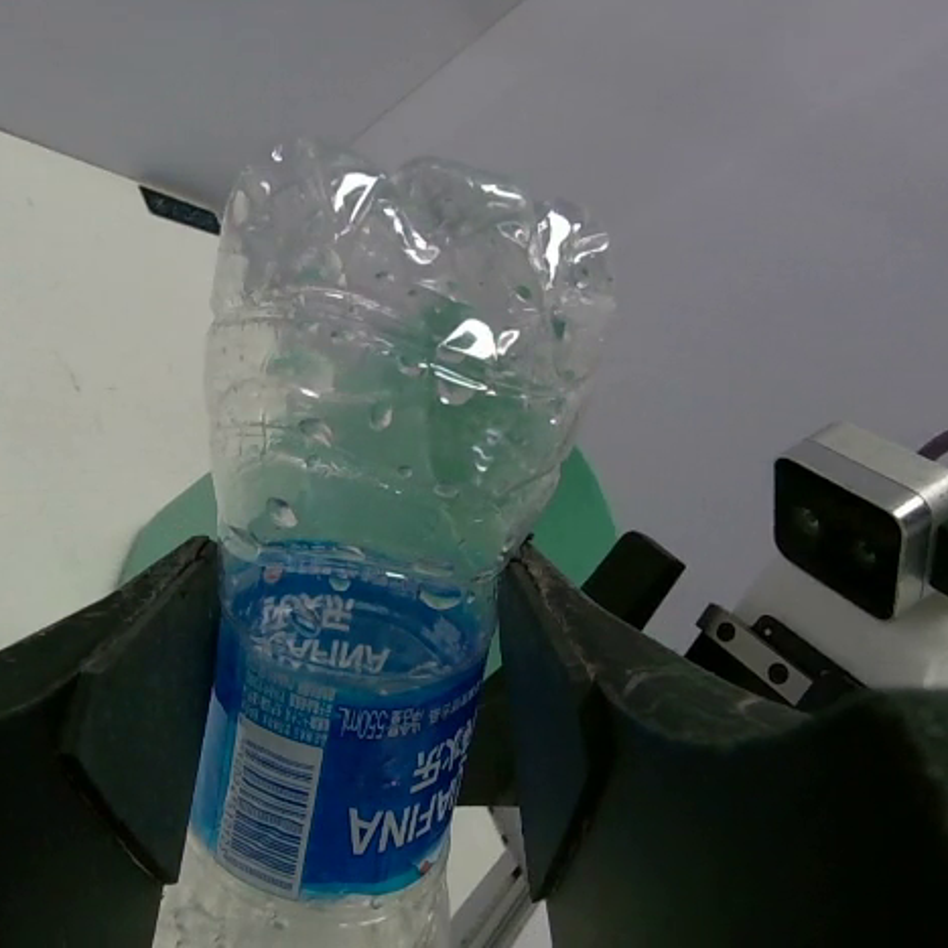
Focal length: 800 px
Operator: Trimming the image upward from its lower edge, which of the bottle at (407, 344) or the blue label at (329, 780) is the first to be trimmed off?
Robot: the blue label
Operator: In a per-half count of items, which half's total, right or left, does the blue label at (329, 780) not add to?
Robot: right
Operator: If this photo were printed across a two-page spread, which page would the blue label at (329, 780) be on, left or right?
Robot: left
